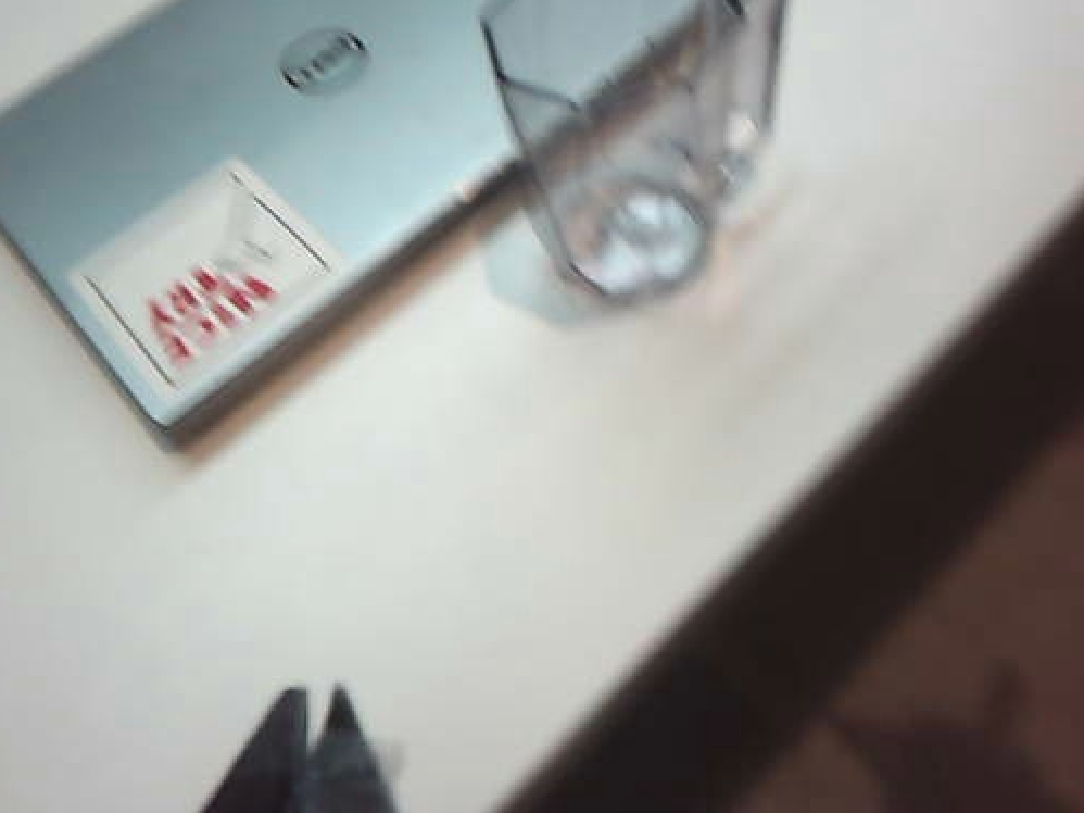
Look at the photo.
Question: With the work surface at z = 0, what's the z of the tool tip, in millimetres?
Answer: 210 millimeters.

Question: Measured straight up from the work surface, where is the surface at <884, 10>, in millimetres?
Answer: 0 millimeters.

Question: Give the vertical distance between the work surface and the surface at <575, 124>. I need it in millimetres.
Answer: 89 millimeters.

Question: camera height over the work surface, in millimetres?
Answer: 304 millimeters.

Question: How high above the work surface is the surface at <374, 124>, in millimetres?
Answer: 20 millimeters.

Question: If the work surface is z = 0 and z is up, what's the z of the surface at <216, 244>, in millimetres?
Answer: 20 millimeters.

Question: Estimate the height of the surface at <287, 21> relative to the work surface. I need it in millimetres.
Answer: 22 millimeters.

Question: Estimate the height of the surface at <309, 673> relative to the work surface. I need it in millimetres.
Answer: 0 millimeters.

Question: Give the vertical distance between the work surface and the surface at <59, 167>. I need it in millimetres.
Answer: 21 millimeters.

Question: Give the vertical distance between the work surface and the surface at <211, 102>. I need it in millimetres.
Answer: 22 millimeters.

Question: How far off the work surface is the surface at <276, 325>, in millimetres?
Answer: 19 millimeters.

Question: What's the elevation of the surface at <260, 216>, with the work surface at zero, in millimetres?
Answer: 20 millimeters.

